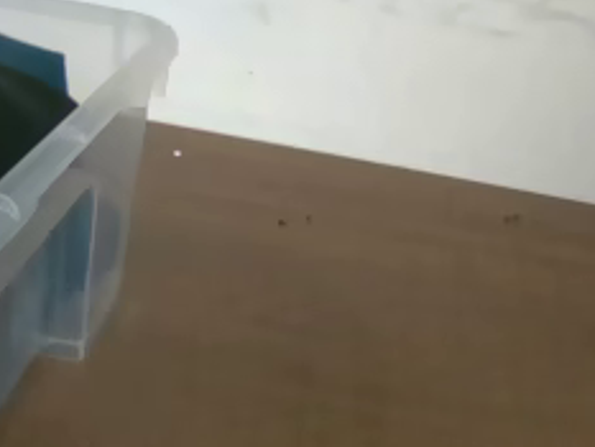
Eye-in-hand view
Pixel (213, 177) lies at roughly 0.566 metres from the camera.
Straight-line distance, pixel (545, 440) to pixel (213, 177): 0.286 metres.
Going straight from pixel (248, 438) to pixel (157, 254) covers 0.151 metres.
In this image, the depth of pixel (560, 371) is roughly 0.428 metres.
Pixel (353, 438) and pixel (44, 62) sit about 0.221 metres from each other.
